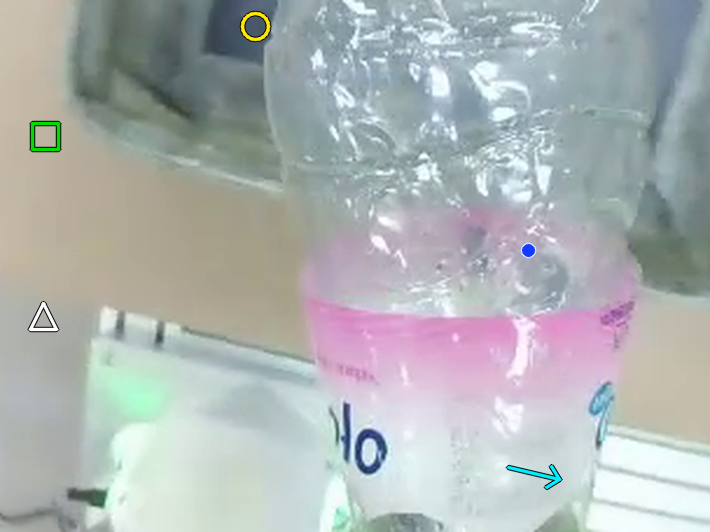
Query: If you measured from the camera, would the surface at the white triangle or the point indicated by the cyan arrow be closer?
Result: The point indicated by the cyan arrow.
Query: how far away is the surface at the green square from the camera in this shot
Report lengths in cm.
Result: 39.7 centimeters.
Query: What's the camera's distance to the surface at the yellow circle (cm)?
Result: 36.5 centimeters.
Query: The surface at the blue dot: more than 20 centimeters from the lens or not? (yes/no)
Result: No.
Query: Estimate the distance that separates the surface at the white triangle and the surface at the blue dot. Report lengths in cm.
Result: 149.3 centimeters.
